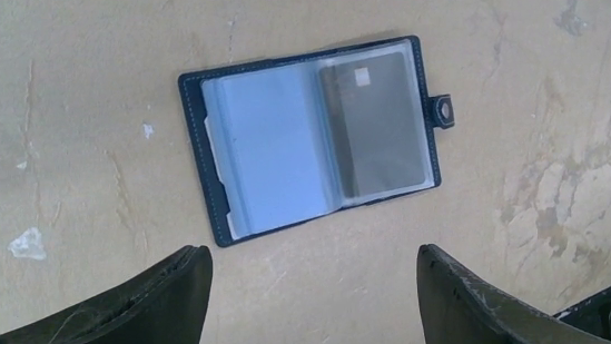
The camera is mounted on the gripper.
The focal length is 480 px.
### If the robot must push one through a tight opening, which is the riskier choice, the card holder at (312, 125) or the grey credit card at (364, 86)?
the card holder

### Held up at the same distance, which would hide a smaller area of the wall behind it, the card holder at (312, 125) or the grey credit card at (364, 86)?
the grey credit card

